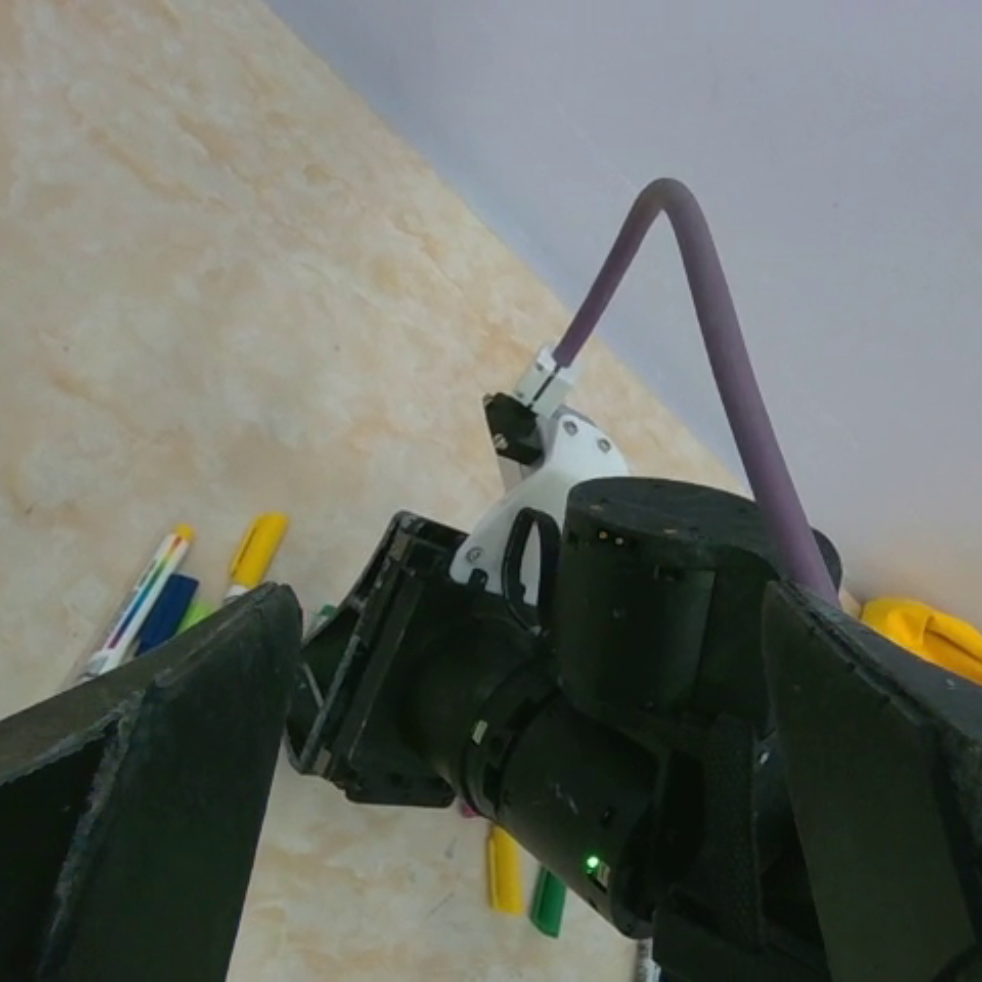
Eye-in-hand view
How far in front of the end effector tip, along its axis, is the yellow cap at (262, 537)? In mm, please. 162
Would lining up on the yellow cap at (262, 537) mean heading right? No.
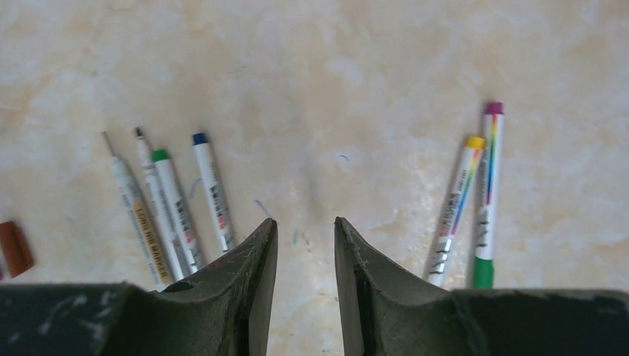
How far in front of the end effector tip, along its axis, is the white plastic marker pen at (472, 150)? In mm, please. 64
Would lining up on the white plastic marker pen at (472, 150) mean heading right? Yes.
